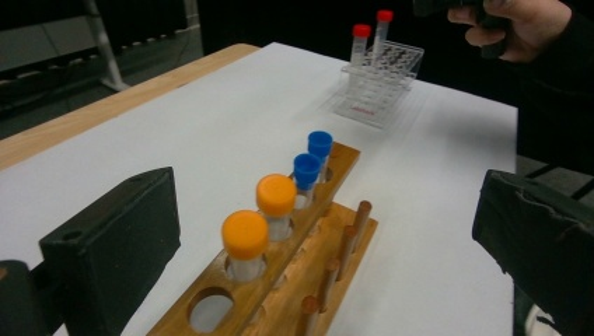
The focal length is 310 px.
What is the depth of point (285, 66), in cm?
59.2
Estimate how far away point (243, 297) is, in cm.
15.2
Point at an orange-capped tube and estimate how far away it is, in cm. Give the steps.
Pixel: (244, 231)
Edge pixels: (224, 247), (266, 243)
Apparent size = sqrt((266 - 224)^2 + (247 - 243)^2) = 42 px
True size: about 1.8 cm
Depth = focal length * true size / apparent size = 310 * 1.8 / 42 = 13.3 cm
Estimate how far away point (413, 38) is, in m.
0.926
